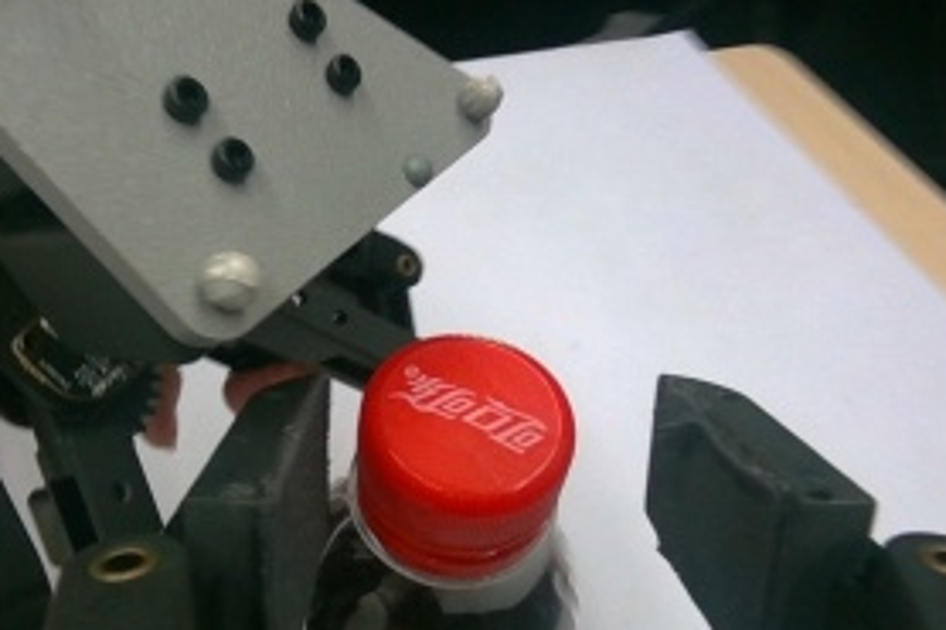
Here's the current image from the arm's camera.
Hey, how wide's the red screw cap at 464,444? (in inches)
1.0
